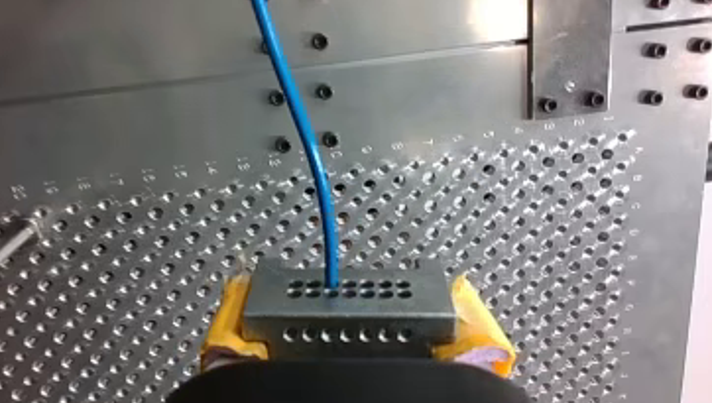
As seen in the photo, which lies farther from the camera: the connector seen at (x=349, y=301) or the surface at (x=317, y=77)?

The surface at (x=317, y=77).

